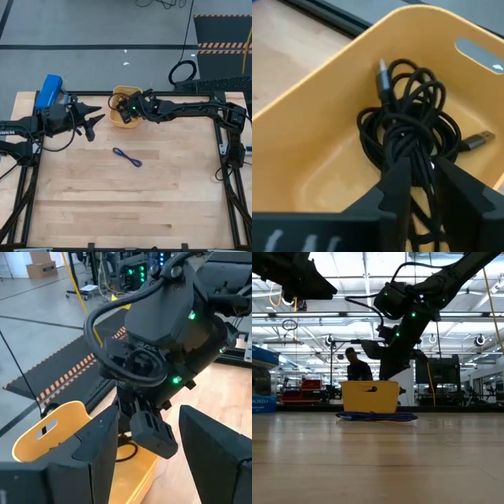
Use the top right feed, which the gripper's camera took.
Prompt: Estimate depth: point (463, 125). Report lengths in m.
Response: 0.210 m

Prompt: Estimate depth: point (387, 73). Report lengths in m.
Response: 0.190 m

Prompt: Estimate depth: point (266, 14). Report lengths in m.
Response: 0.321 m

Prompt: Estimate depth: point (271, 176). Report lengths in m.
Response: 0.173 m

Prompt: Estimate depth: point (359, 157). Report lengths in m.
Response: 0.207 m

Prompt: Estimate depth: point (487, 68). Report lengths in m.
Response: 0.179 m

